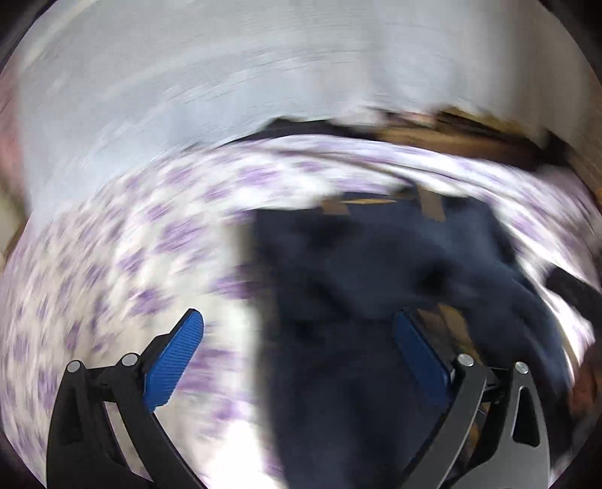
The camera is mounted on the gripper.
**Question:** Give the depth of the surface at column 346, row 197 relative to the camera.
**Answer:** The surface at column 346, row 197 sits 30.7 cm from the camera.

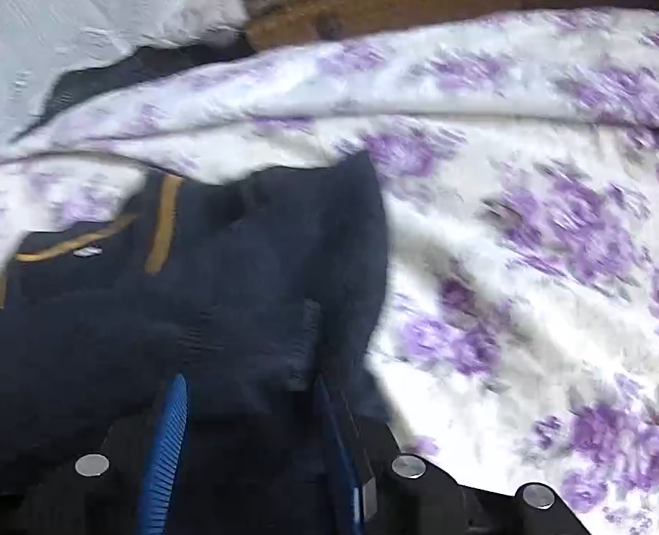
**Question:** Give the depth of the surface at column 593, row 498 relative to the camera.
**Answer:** The surface at column 593, row 498 sits 10.9 cm from the camera.

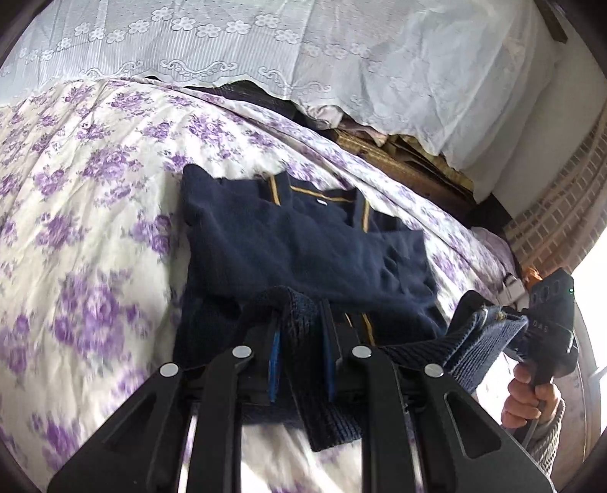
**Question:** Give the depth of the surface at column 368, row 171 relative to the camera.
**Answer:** The surface at column 368, row 171 sits 39.6 cm from the camera.

